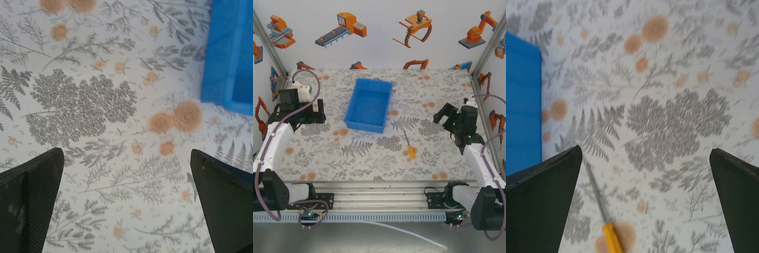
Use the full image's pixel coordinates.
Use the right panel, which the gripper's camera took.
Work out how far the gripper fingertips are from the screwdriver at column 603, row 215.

Approximately 8.3 in

